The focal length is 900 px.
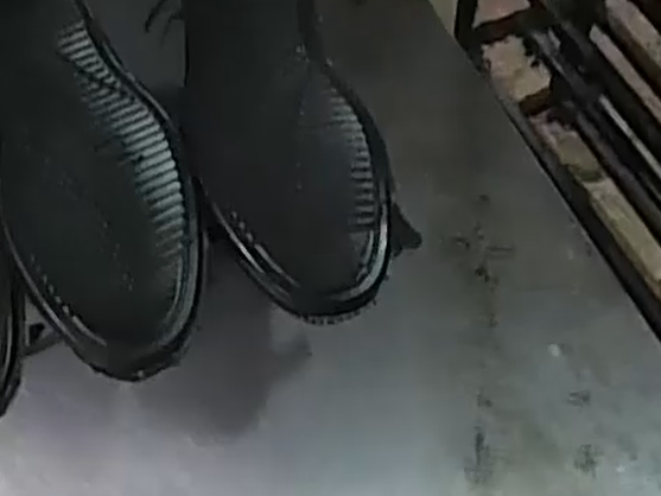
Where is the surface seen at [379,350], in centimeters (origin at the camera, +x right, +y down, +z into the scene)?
(3.3, 7.0, 62.3)

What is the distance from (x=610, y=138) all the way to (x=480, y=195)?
31.71 inches

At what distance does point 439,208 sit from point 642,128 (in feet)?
2.562

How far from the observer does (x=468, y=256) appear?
66.4 cm

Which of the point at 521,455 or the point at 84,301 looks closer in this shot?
the point at 84,301

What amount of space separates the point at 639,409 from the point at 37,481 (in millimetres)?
403

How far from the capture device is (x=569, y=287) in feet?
2.137

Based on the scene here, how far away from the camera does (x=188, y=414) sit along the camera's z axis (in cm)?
62.1

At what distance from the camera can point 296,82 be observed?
513 mm

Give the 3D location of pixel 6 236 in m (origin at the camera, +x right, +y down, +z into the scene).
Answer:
(-0.167, -0.006, 0.459)

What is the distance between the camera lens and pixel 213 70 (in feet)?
1.687

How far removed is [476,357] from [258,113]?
0.793 ft

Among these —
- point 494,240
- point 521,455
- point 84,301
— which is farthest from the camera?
point 494,240

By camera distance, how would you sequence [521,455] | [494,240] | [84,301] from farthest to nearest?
[494,240]
[521,455]
[84,301]

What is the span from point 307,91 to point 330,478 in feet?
0.827

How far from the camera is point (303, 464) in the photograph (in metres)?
0.599

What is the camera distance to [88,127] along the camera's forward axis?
481 millimetres

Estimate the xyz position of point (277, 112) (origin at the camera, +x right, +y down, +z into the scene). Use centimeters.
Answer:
(-3.0, -7.6, 50.2)

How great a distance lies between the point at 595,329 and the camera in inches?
24.93

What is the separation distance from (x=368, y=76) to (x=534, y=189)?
158mm

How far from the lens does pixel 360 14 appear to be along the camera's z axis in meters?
0.760

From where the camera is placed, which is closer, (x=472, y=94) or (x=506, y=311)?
(x=506, y=311)
